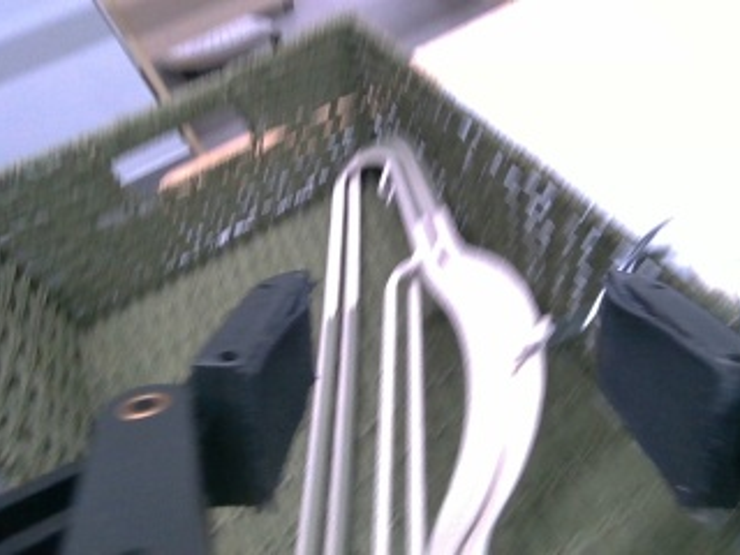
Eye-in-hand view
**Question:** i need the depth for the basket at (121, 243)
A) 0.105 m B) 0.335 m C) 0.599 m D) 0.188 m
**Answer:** B

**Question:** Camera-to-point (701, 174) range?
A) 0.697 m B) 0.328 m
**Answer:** B

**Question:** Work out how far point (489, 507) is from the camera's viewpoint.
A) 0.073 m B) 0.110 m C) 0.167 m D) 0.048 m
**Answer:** C

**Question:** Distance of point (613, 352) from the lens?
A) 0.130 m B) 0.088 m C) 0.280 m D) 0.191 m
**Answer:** B

